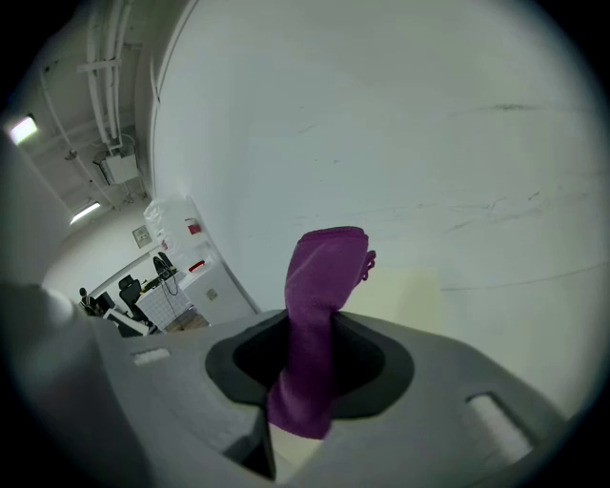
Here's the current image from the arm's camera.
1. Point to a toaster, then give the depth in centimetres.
This photo doesn't show any toaster.
2. Can you tell how far the point at [212, 161] is from the camera in centimetres?
About 43.5 cm.
3. Where in the image do you see the cloth, and how far from the camera (in centimetres)?
[329, 262], 10.9 cm
4. how far is the point at [416, 220] from the point at [214, 315] in real life
(Unit: centimetres)
Around 105.7 cm.
